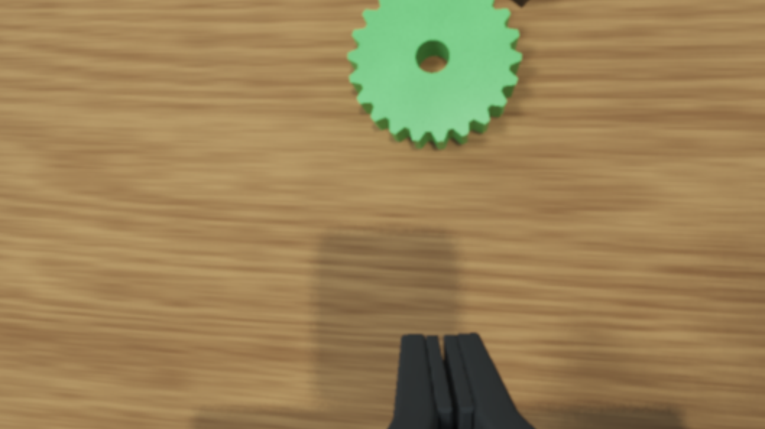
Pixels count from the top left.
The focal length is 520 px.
From what the wrist cam shows, up or down to be dead-on the gear? Answer in JSON.
=> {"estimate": "up"}
Across and up/down, how far is the spot at pixel (x=738, y=19) from where the TCP is pointing (mm)? Answer in JSON. Use signs: + is right and down.
=> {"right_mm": 109, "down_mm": -62}
How far is the gear beyond where the jaws currently end, along the gripper axis (mm)? Answer in JSON.
=> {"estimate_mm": 101}
